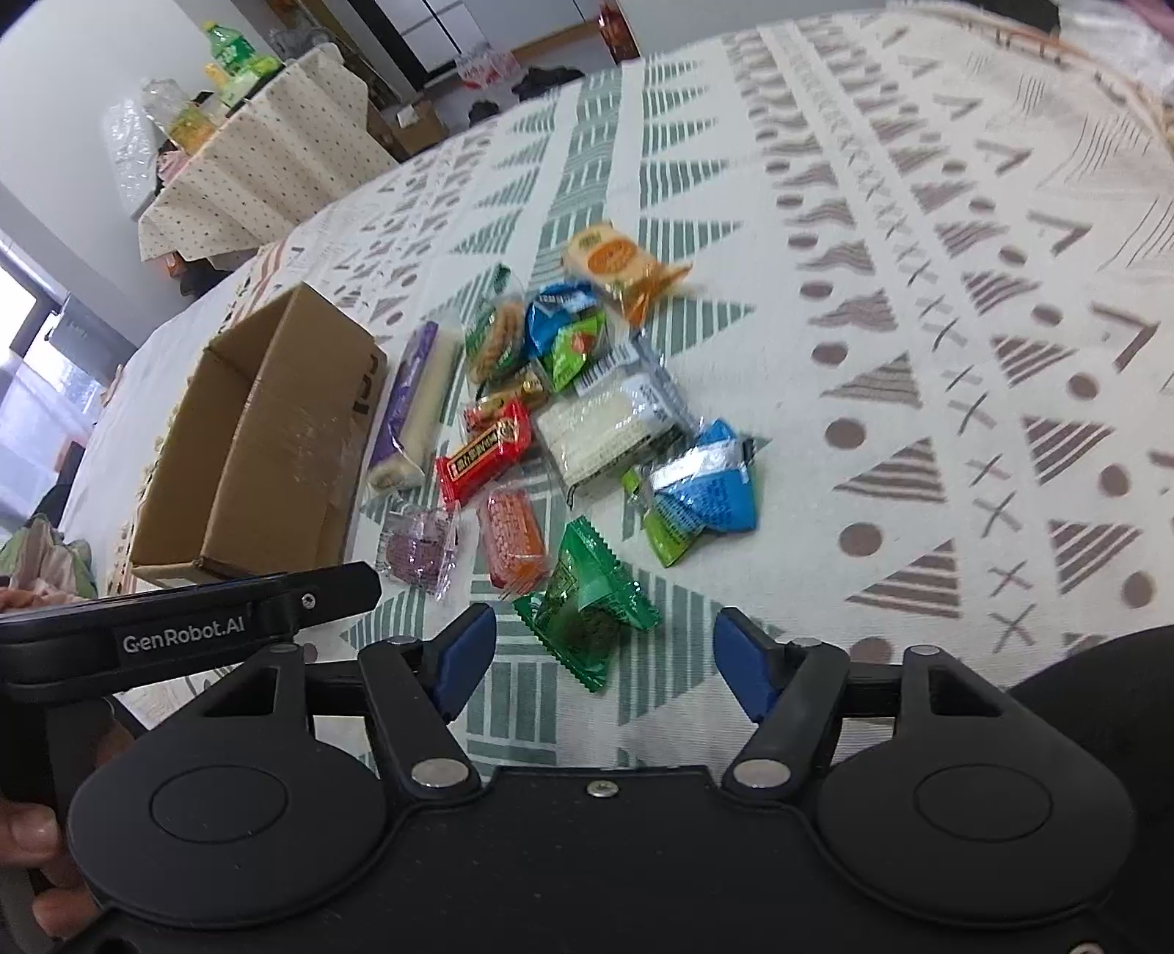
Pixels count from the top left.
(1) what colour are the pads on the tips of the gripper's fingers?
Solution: the pads on the fingertips are blue.
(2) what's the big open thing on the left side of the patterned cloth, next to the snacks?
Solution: it's an open cardboard box.
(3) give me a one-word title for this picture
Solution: snacks
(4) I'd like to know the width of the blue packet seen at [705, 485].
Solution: 42 mm
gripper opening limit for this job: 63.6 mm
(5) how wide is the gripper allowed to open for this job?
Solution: it's allowed to open up to 63.6 mm.
